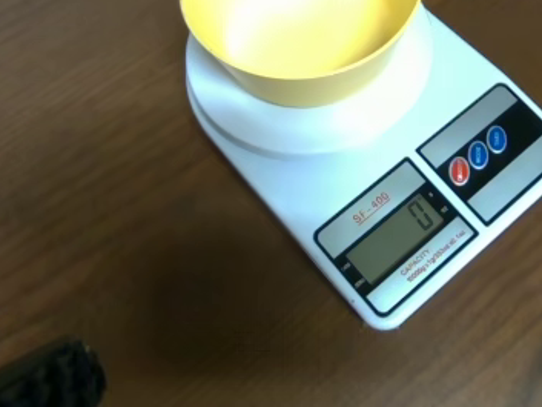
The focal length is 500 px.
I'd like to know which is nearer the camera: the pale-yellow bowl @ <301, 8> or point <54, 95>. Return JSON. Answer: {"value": "pale-yellow bowl @ <301, 8>"}
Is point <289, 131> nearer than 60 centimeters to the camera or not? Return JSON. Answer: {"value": true}
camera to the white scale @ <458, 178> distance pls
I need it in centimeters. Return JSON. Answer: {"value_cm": 25.6}
